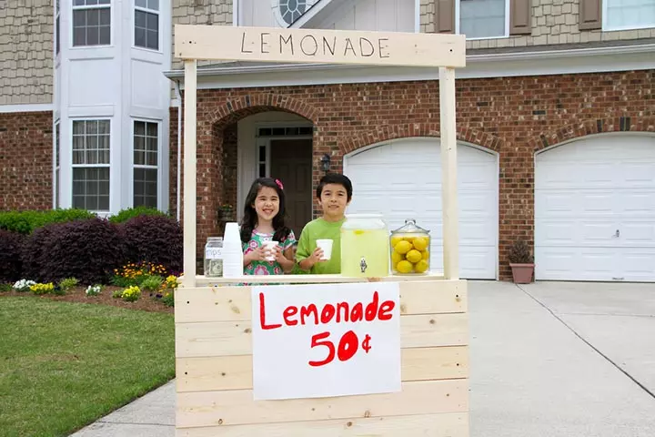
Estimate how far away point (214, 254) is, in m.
3.164
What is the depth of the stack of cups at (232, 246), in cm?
311.9
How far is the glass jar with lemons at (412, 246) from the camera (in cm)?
308.0
